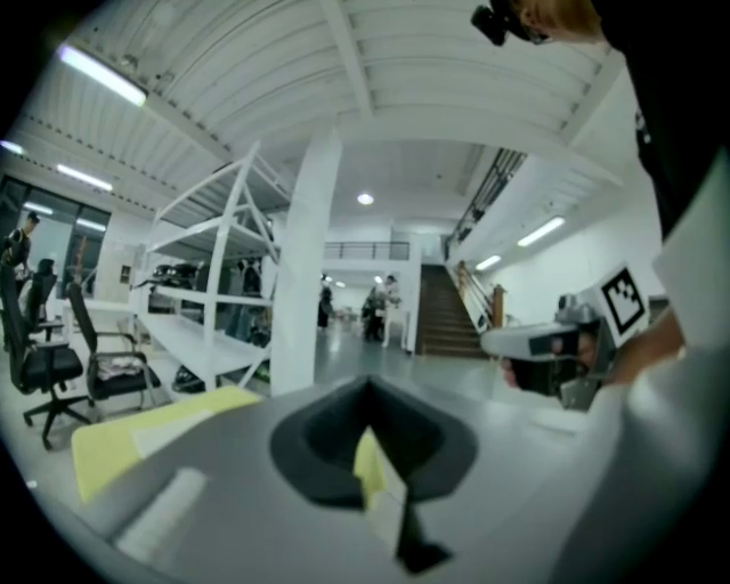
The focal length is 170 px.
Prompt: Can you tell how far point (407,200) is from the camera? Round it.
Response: Depth: 663 centimeters.

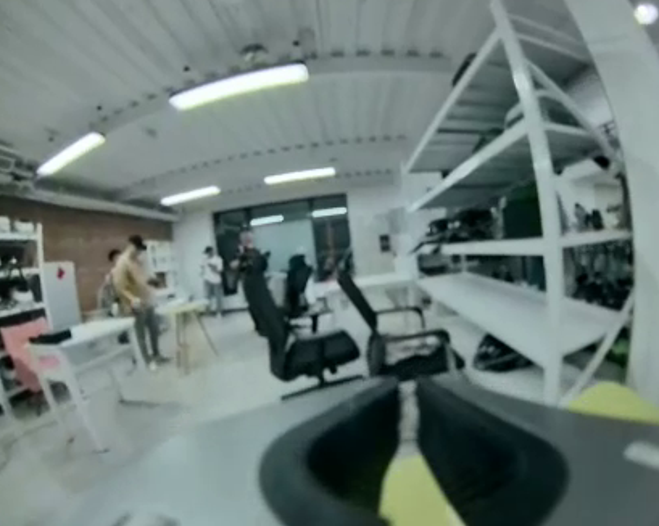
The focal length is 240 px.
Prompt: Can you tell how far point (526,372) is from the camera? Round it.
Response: Depth: 106 centimeters.

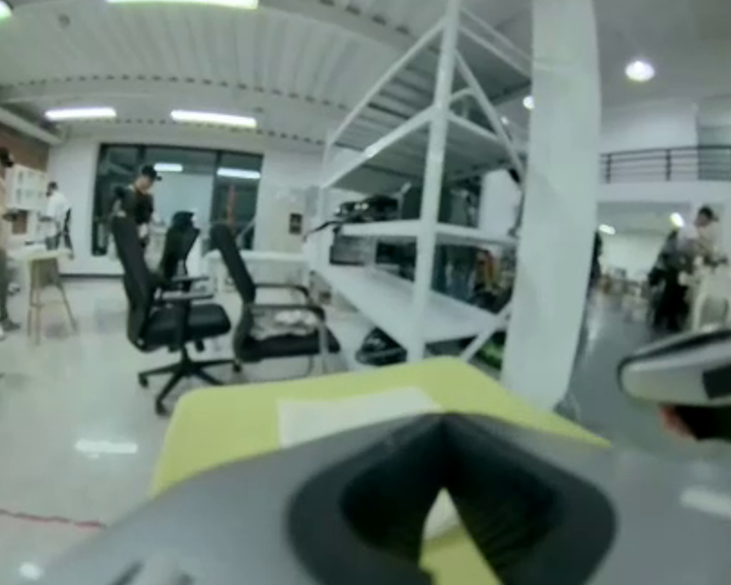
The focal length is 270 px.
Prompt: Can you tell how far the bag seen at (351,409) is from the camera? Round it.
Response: Depth: 44 centimeters.

